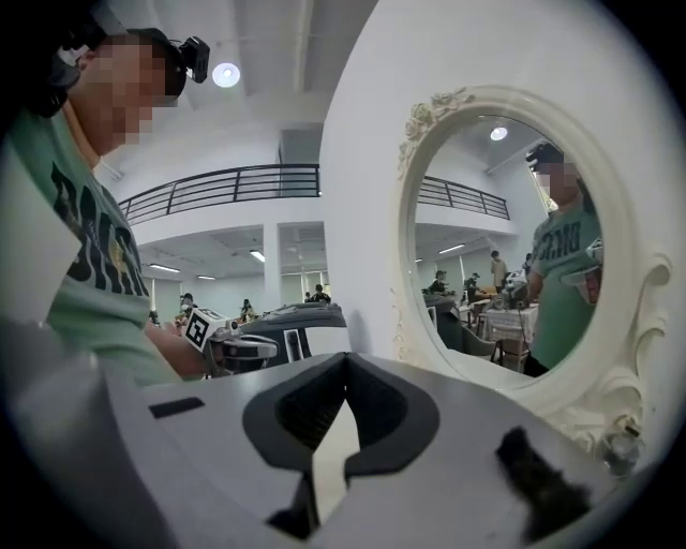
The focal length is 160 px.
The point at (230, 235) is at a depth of 3.07 m.
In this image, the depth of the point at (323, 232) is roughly 3.29 m.
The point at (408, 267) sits 0.49 m from the camera.
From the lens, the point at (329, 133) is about 1.65 m away.
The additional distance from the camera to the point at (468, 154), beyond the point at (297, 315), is 2.53 m.
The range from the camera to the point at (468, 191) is 3.33 m.
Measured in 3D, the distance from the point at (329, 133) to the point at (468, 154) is 4.52 m.
